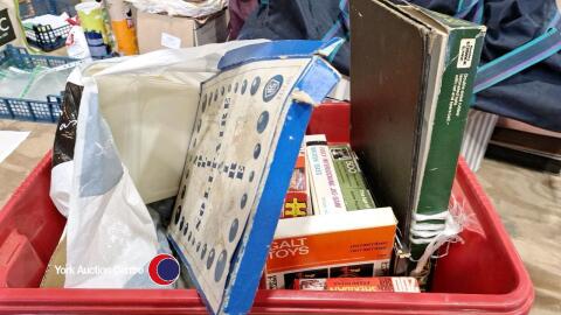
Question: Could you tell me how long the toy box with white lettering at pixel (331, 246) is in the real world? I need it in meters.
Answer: 0.18m

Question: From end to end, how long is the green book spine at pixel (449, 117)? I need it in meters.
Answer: 0.30m

